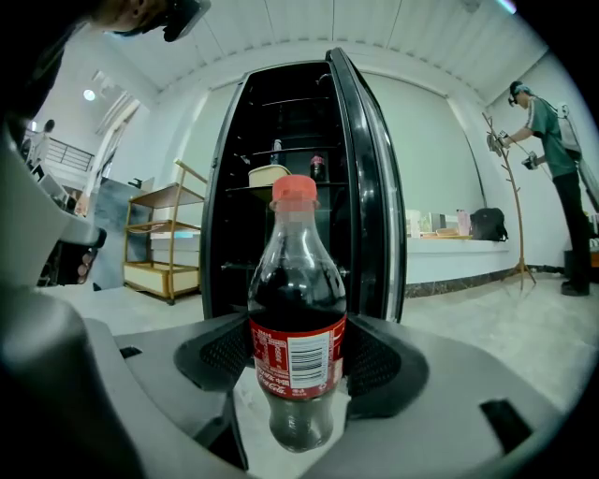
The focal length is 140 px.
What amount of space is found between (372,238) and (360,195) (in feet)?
0.27

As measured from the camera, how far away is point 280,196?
73mm

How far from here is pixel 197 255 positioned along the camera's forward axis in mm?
878

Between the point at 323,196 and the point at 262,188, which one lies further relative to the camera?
the point at 323,196

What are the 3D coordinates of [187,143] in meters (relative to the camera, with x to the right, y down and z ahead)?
(-1.298, -1.126, 1.173)

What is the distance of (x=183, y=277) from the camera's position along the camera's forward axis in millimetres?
699

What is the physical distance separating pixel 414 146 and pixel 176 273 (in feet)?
6.97

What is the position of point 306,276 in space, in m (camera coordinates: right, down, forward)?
(0.003, 0.017, 0.066)

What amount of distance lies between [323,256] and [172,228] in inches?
35.49

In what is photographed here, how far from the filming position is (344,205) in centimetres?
30.8

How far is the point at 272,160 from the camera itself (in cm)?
56.6

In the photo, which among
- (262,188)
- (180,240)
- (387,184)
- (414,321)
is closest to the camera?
(387,184)

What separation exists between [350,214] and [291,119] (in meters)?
0.69

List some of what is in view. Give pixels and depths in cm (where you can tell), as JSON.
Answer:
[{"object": "bottle", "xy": [298, 319], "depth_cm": 5.8}, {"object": "coat rack", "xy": [520, 229]}, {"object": "yellow bowl", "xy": [269, 175], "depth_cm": 31.2}, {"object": "person", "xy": [554, 141]}]

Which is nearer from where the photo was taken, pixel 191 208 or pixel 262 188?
pixel 262 188

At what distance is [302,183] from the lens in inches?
2.89

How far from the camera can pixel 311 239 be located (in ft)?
0.24

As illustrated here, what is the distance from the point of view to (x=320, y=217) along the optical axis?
1.890 ft
